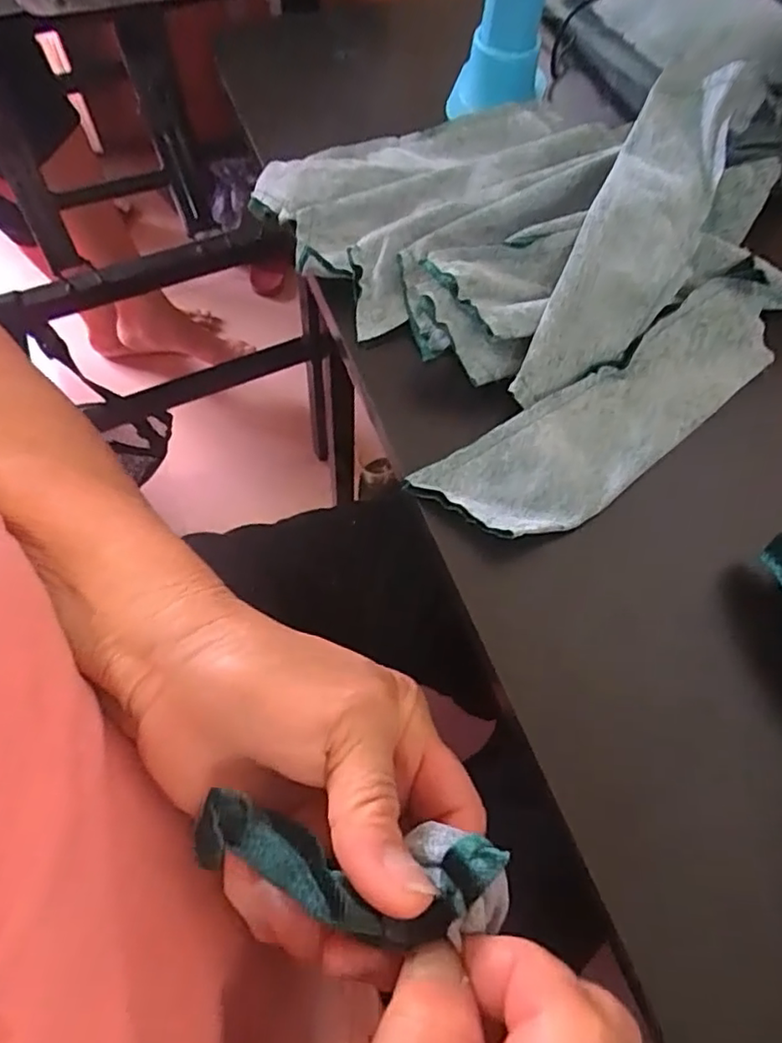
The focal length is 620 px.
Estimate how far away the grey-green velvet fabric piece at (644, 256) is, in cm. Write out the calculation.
Edges: (682, 65), (530, 406)
True size ≈ 16.6 cm
Size in pixels = √((682 − 530)² + (406 − 65)²) = 373 px
Depth = focal length × true size ÷ size in pixels = 620 × 16.6 ÷ 373 = 27.6 cm
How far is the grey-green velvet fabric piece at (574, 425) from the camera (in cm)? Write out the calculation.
Edges: (448, 504), (781, 286)
True size ≈ 17.3 cm
Size in pixels = √((781 − 448)² + (504 − 286)²) = 398 px
Depth = focal length × true size ÷ size in pixels = 620 × 17.3 ÷ 398 = 26.9 cm
